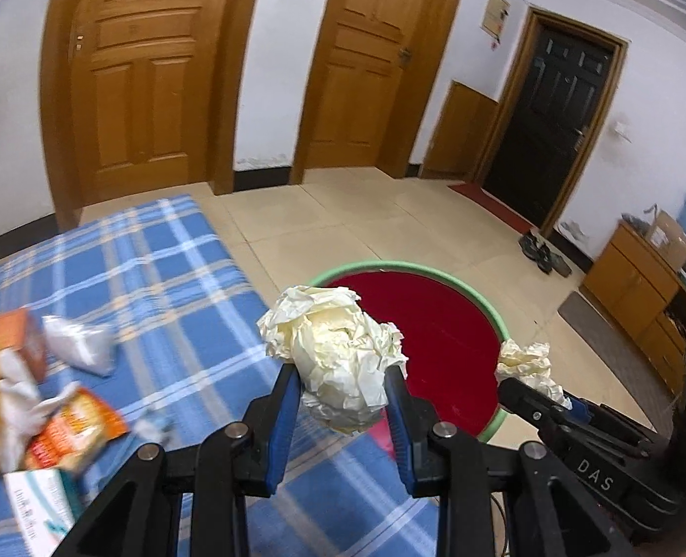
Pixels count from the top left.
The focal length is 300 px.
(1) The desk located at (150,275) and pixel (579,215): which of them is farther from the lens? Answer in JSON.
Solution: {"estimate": "pixel (579,215)"}
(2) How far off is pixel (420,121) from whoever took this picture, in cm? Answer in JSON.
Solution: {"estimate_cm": 193.5}
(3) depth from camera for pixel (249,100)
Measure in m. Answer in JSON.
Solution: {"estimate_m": 1.246}
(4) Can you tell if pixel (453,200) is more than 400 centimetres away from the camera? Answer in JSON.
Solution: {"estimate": false}
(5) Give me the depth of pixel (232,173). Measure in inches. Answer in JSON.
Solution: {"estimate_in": 57.3}
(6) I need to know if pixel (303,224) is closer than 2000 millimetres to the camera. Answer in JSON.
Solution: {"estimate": true}
